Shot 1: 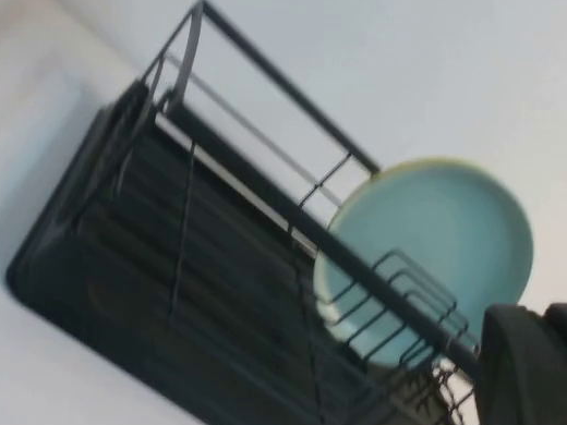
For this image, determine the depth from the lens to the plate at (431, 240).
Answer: 57.6 centimeters
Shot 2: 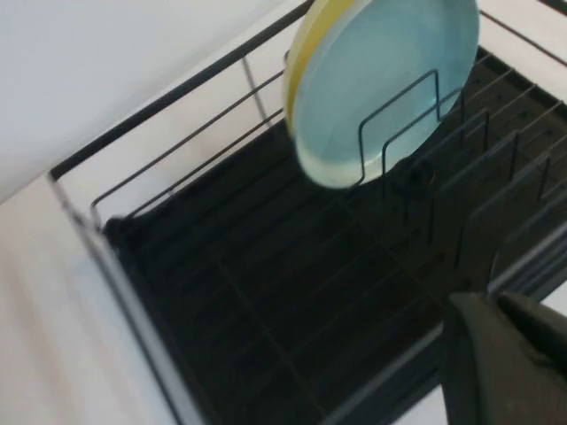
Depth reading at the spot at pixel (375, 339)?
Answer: 42.9 centimeters
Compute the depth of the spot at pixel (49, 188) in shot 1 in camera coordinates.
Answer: 46.5 centimeters
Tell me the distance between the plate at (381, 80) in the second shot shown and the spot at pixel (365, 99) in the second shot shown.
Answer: 2.0 centimeters
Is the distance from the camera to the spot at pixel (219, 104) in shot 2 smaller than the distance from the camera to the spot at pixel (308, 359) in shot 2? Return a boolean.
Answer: false
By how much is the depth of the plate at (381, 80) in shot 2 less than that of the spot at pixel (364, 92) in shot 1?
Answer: 28.2 centimeters
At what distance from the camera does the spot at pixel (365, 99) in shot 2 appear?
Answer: 46.1 centimeters
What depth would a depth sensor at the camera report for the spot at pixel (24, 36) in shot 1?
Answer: 62.4 centimeters
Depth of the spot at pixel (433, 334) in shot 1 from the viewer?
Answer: 40.9 centimeters
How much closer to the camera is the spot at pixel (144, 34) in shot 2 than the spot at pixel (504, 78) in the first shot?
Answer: 12.0 centimeters
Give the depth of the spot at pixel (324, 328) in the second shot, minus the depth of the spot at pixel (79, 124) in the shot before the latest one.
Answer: -12.8 centimeters
